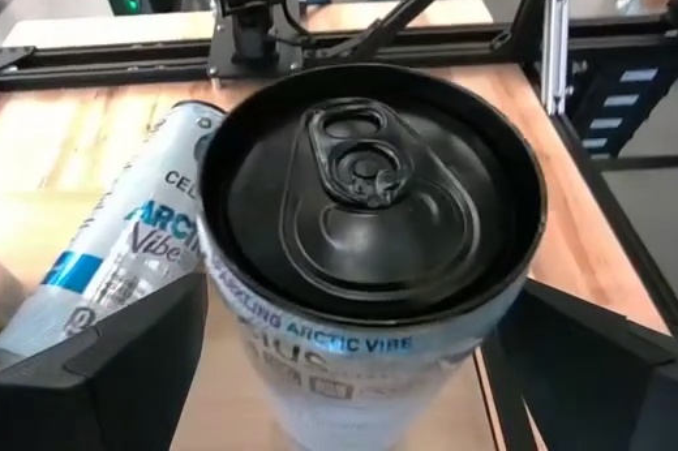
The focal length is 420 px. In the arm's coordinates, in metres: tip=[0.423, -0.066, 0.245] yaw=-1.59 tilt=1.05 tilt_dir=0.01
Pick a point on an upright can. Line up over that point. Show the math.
Upright can: pixel (369, 243)
Going straight down, the gripper lands at: (346, 293)
Offset right in the image ≈ 0.002 m
Offset up in the image ≈ -0.010 m (measured in the arm's xy plane; from this camera angle, the point appears above the landing spot)
Image right, in the arm's axes = (cos(yaw), sin(yaw)) = (cos(-1.59), sin(-1.59)) = (-0.019, -1.000)
Image up, in the arm's axes = (-sin(yaw), cos(yaw)) = (1.000, -0.019)
Move = offset right * image right + offset up * image up = 0.002 * (-0.019, -1.000) + (-0.010) * (1.000, -0.019) = (-0.010, -0.002) m
New position = tip + move = (0.423, -0.066) + (-0.010, -0.002) = (0.413, -0.068) m
Length of the move = sqrt((-0.010)^2 + (-0.002)^2) = 0.010 m
Lined up already (within 0.02 m)? 0.010 < 0.02, so yes
